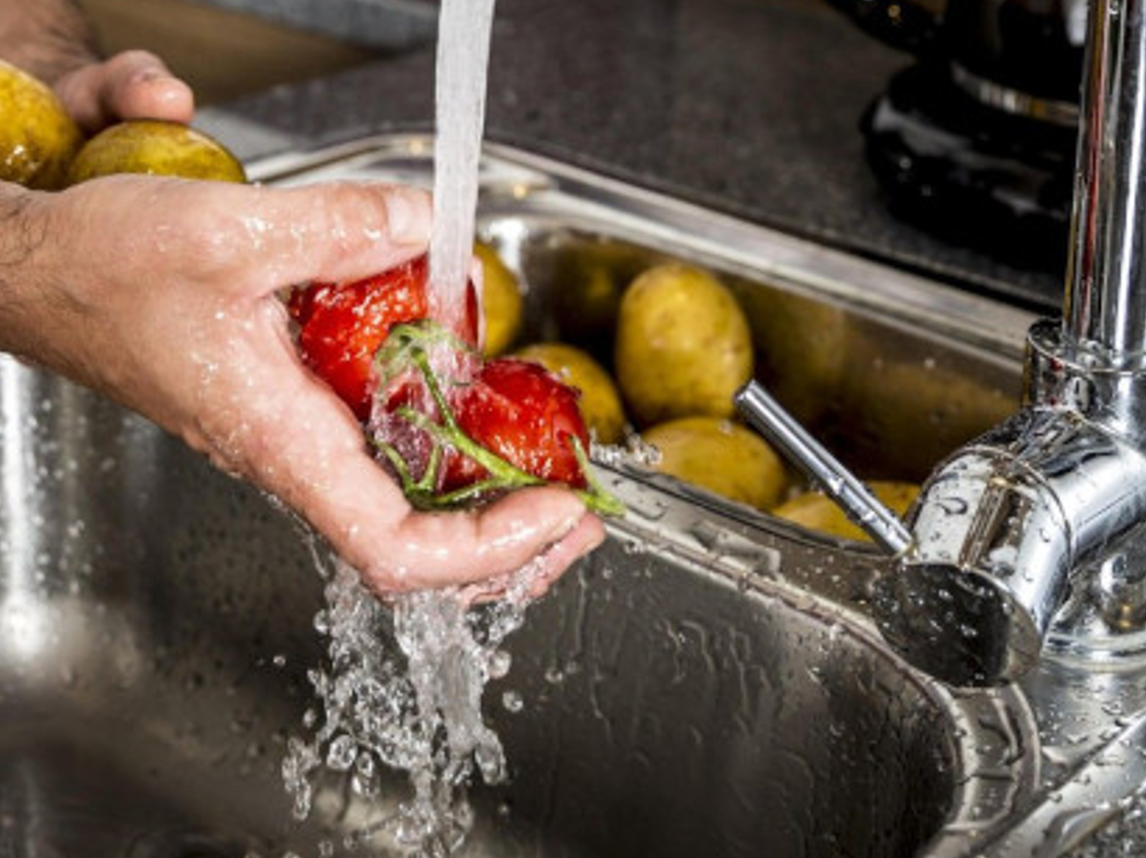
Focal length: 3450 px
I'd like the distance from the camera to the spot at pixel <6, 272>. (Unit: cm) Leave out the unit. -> 115.1
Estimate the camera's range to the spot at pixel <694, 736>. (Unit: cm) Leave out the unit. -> 130.4
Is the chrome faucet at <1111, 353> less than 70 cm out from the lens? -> nope
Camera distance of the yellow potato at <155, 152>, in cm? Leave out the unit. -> 133.1
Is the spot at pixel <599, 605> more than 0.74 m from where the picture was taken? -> yep
